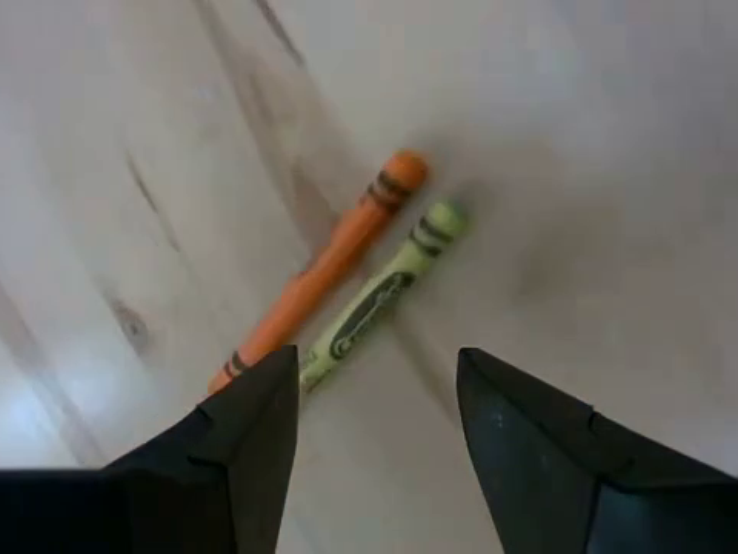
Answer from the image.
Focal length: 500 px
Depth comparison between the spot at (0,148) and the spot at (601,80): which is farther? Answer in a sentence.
Out of the spot at (0,148) and the spot at (601,80), the one further from the camera is the spot at (0,148).
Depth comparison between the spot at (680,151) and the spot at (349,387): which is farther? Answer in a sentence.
Out of the spot at (680,151) and the spot at (349,387), the one further from the camera is the spot at (349,387).
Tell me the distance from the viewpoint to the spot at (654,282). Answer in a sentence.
The estimated depth of the spot at (654,282) from the camera is 11.2 cm.
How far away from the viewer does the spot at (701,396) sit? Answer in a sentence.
The spot at (701,396) sits 11.4 cm from the camera.
